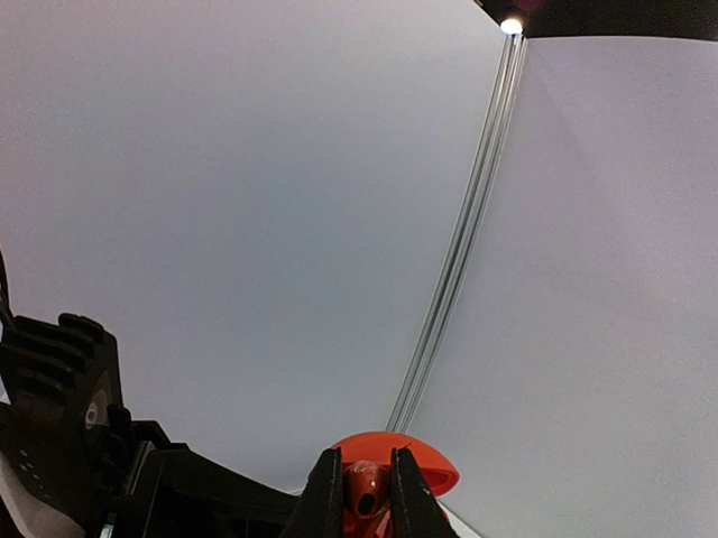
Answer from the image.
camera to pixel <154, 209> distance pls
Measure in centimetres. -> Approximately 39.0cm.
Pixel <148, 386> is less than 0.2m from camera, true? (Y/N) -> N.
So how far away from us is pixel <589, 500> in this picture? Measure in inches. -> Approximately 17.5in.
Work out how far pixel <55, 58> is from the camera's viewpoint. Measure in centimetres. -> Approximately 26.8cm.
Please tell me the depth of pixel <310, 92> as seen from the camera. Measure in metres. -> Approximately 0.460m.
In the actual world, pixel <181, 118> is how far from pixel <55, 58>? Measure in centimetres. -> Approximately 16.6cm.
